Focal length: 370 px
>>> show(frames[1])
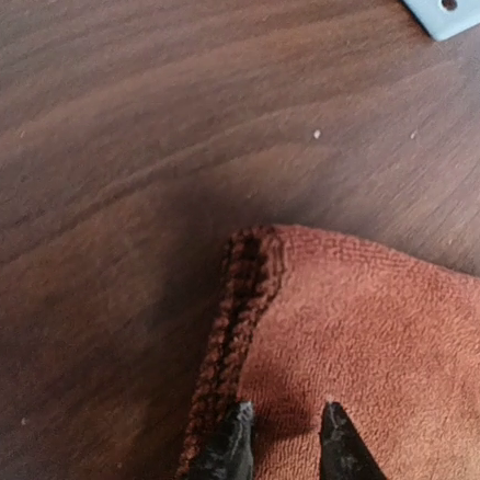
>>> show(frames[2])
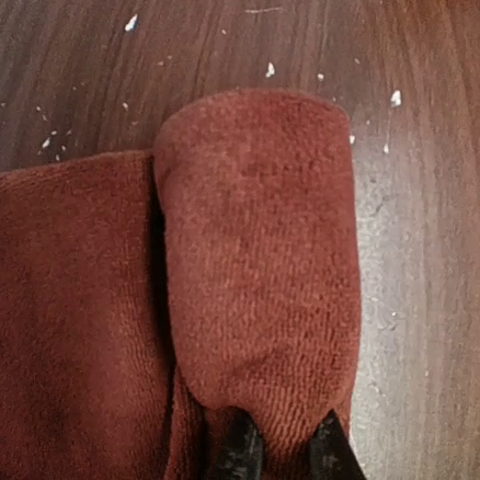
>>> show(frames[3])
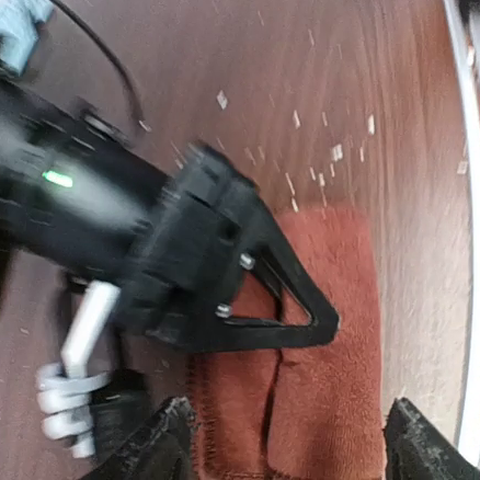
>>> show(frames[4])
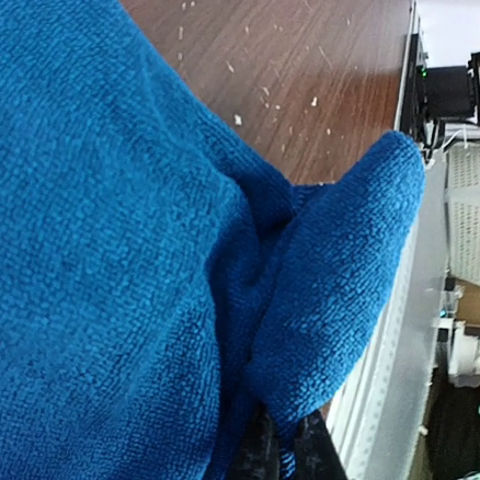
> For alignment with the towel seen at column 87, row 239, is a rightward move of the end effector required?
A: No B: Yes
A
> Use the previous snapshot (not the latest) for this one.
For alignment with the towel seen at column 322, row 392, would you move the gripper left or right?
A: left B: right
B
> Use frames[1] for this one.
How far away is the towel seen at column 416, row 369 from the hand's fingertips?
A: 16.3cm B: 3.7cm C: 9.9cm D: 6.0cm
D
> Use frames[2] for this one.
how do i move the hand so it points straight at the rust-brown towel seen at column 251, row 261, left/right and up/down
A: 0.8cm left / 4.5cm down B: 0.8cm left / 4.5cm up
B
